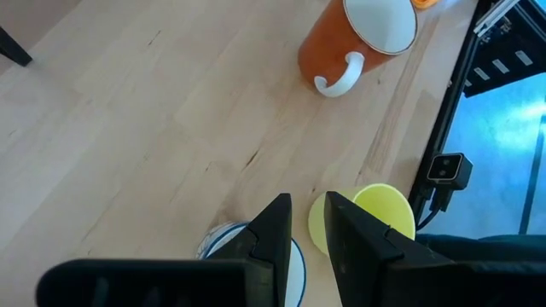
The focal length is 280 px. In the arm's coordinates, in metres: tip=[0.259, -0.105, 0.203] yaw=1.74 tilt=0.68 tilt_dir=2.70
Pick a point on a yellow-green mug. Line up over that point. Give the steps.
Yellow-green mug: at (378, 197)
Going straight down, the gripper lands at: (203, 208)
Gap right in the image ≈ 0.165 m
Gap up in the image ≈ 0.011 m
Image right, in the arm's axes = (cos(yaw), sin(yaw)) = (cos(1.74), sin(1.74)) = (-0.168, 0.986)
Image up, in the arm's axes = (-sin(yaw), cos(yaw)) = (-0.986, -0.168)
Move = gap right · image right + gap up · image up = 0.165 · (-0.168, 0.986) + 0.011 · (-0.986, -0.168) = (-0.039, 0.161) m
Target = tip + move = (0.259, -0.105) + (-0.039, 0.161) = (0.220, 0.056) m
Length of the move = √((-0.039)² + 0.161²) = 0.166 m
Lined up to begin with (within 0.02 m)? 0.166 ≥ 0.02, so no
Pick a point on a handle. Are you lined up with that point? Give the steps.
Handle: at (334, 90)
Going straight down, the gripper lands at: (203, 208)
Gap right in the image ≈ 0.114 m
Gap up in the image ≈ 0.121 m
Image right, in the arm's axes = (cos(yaw), sin(yaw)) = (cos(1.74), sin(1.74)) = (-0.168, 0.986)
Image up, in the arm's axes = (-sin(yaw), cos(yaw)) = (-0.986, -0.168)
Move = gap right · image right + gap up · image up = 0.114 · (-0.168, 0.986) + 0.121 · (-0.986, -0.168) = (-0.138, 0.092) m
Target = tip + move = (0.259, -0.105) + (-0.138, 0.092) = (0.121, -0.013) m
Length of the move = √((-0.138)² + 0.092²) = 0.166 m
Lined up (within 0.02 m)? 0.166 ≥ 0.02, so no
